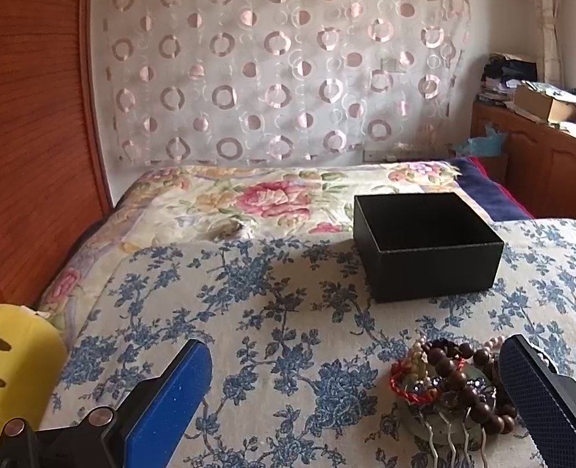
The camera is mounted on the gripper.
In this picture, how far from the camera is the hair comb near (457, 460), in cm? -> around 17.2 centimeters
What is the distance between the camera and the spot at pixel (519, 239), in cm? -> around 39.5 centimeters
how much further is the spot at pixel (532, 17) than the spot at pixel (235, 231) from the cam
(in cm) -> around 66.1 centimeters
